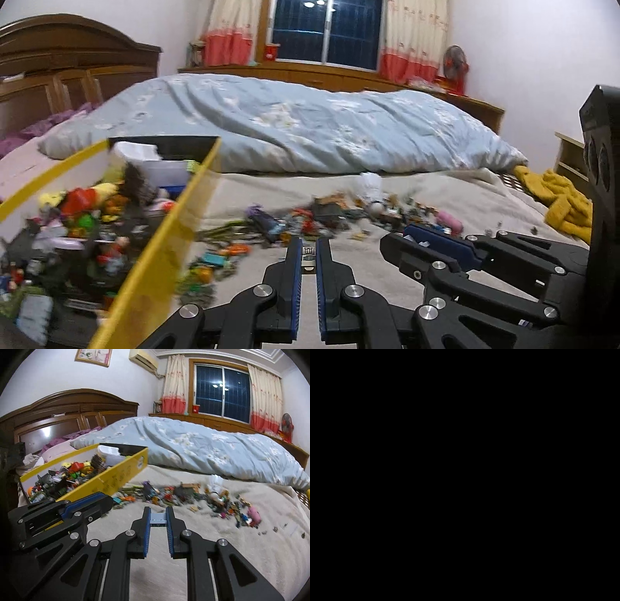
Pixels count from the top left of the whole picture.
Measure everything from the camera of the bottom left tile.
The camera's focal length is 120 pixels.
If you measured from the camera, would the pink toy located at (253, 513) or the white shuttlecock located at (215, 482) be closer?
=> Comparing the pink toy located at (253, 513) and the white shuttlecock located at (215, 482), the smaller distance from the camera belongs to the pink toy.
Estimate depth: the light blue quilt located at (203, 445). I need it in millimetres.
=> The light blue quilt located at (203, 445) appears at a camera distance of 560 millimetres.
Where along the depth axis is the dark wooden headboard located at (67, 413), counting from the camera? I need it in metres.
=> The distance from the camera to the dark wooden headboard located at (67, 413) is 0.839 metres.
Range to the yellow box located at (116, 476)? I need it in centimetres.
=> The yellow box located at (116, 476) has a depth from the camera of 33.9 centimetres.
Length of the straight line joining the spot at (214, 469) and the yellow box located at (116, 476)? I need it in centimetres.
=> The spot at (214, 469) and the yellow box located at (116, 476) are 39.5 centimetres apart.
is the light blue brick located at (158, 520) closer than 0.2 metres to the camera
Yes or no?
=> yes
